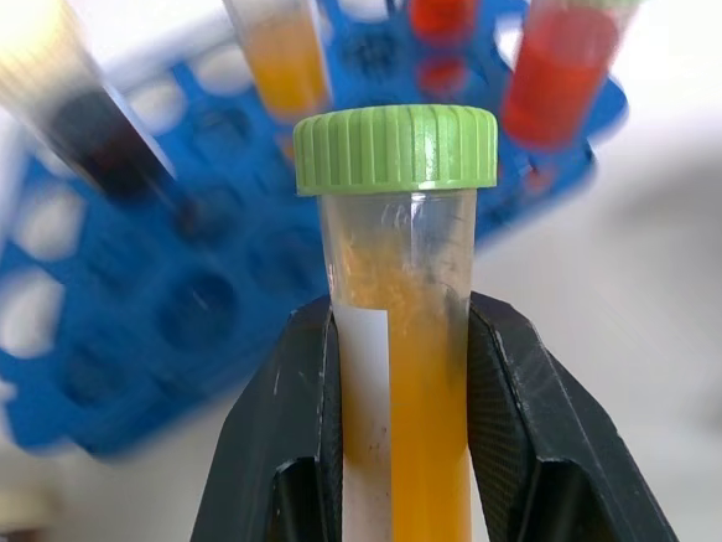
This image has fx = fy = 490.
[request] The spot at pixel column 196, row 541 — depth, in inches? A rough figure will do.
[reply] 2 inches
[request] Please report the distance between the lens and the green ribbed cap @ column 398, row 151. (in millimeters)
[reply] 72 millimeters
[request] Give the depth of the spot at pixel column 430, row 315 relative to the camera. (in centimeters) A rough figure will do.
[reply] 8 centimeters
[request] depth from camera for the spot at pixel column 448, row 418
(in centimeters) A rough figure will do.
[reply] 8 centimeters
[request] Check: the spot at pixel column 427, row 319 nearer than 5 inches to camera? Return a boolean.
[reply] True
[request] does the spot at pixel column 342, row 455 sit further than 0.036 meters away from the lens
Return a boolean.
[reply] True
